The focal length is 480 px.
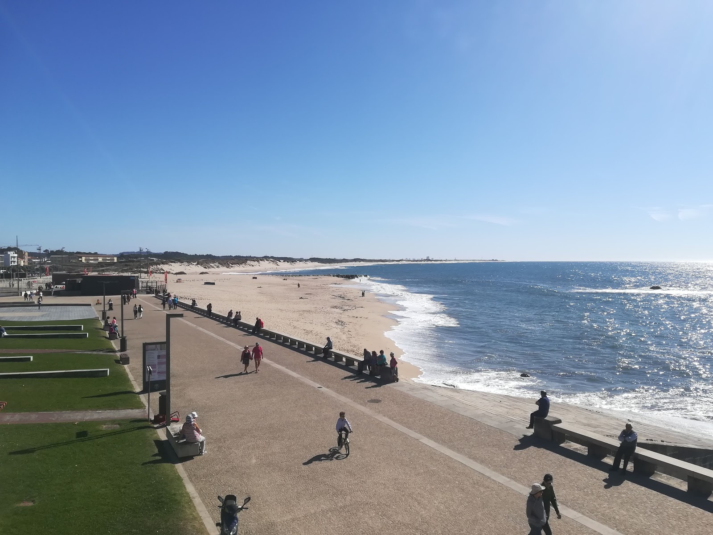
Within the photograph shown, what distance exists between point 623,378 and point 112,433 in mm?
27106

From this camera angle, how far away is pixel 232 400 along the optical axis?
16078mm

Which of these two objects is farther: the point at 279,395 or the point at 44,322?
the point at 44,322

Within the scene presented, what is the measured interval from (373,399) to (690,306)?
8056cm

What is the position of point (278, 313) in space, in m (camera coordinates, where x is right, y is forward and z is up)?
(-8.42, 51.78, -4.96)

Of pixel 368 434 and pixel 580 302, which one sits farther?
pixel 580 302

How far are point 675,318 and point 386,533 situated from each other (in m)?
65.8

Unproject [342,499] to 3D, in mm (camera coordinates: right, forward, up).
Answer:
(-266, 9430, -4538)

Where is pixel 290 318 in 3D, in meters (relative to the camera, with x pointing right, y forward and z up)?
(-6.54, 47.56, -5.09)

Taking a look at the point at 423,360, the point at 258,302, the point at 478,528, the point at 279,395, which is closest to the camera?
the point at 478,528

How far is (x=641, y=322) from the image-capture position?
54812 mm

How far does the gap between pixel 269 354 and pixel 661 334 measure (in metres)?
40.8

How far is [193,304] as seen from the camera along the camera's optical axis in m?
44.1

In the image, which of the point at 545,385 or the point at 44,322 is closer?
the point at 545,385

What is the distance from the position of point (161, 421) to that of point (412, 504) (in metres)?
7.86

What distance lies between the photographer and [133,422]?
13.5 m

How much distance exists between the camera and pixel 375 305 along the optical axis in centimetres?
6606

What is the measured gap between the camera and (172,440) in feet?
38.2

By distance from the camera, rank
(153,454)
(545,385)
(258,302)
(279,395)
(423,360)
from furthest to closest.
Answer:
1. (258,302)
2. (423,360)
3. (545,385)
4. (279,395)
5. (153,454)

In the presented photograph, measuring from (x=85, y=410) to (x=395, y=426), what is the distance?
911cm

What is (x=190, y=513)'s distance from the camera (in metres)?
8.64

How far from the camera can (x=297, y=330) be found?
39.3 metres

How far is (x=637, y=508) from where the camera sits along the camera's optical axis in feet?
30.0
